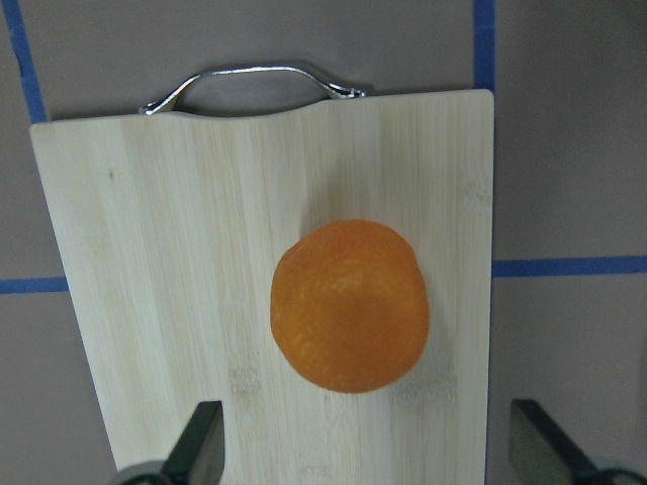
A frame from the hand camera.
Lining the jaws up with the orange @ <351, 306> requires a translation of 3 mm to the left and 31 mm up.
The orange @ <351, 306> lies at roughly 182 mm from the camera.
